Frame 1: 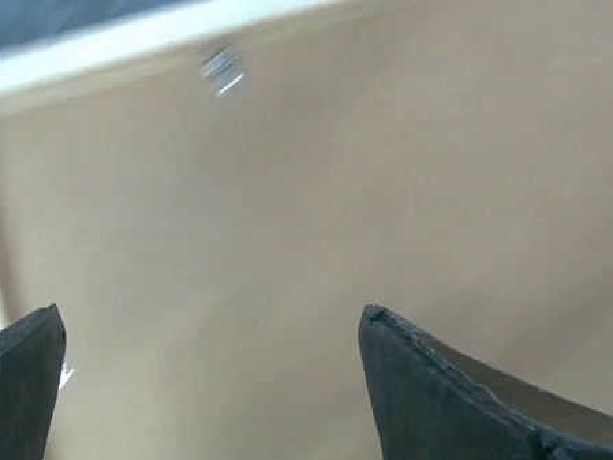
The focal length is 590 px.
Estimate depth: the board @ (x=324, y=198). 24.5 centimeters.
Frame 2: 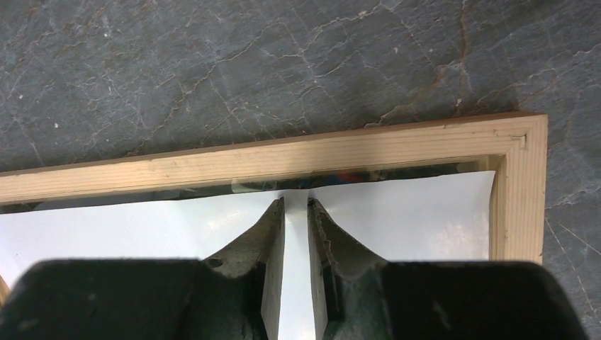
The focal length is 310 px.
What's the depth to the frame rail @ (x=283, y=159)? 14.0 centimeters.
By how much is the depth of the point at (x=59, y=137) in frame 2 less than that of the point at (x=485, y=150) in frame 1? 7.0 centimeters.
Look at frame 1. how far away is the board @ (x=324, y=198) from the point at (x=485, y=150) 6.7 centimeters.
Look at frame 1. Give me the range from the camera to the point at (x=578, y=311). 24.8 centimeters.
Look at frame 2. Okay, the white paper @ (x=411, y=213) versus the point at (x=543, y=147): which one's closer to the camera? The point at (x=543, y=147).
